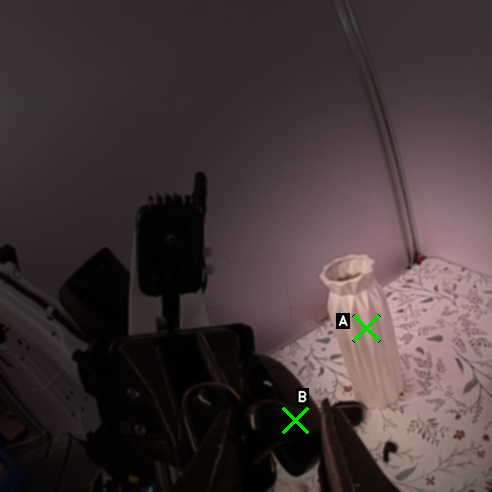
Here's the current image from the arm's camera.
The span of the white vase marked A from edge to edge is 75 mm.
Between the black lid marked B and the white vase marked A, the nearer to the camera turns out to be the black lid.
